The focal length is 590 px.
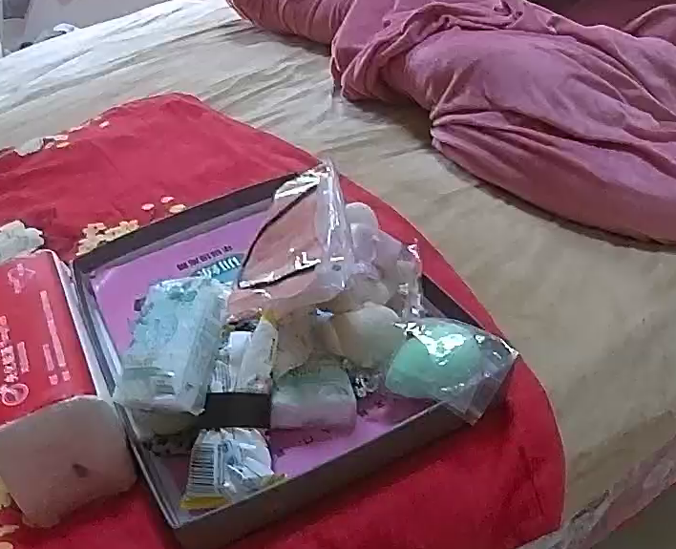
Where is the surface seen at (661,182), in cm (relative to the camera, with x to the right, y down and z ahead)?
(30.3, -10.6, 49.8)

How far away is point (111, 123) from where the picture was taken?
809mm

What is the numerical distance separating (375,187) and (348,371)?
0.279 m

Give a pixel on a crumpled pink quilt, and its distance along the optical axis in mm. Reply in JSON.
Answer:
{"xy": [587, 61], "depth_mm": 554}

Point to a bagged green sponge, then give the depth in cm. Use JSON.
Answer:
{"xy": [433, 361], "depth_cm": 33.6}

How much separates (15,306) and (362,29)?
0.630m

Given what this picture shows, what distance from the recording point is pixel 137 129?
30.53 inches

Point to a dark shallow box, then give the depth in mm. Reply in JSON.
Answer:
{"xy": [204, 528], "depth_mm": 273}

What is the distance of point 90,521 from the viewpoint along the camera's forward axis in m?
0.298

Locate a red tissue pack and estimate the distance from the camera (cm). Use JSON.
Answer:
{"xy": [32, 366], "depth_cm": 29.9}

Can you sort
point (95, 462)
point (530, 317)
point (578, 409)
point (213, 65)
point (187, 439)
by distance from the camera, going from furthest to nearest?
1. point (213, 65)
2. point (530, 317)
3. point (578, 409)
4. point (187, 439)
5. point (95, 462)

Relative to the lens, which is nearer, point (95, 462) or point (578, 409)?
point (95, 462)

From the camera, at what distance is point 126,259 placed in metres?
0.503

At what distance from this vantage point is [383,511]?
0.306 metres

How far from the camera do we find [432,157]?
2.147ft

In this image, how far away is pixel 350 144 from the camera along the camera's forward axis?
0.697 m

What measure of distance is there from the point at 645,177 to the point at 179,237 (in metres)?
0.435

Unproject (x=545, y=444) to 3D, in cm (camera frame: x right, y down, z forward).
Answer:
(13.4, 10.1, 34.5)

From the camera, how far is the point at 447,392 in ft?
1.073

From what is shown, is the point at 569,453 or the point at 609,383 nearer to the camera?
the point at 569,453

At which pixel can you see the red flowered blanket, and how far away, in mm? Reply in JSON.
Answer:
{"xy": [349, 538], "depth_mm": 294}

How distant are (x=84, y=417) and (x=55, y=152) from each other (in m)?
0.584
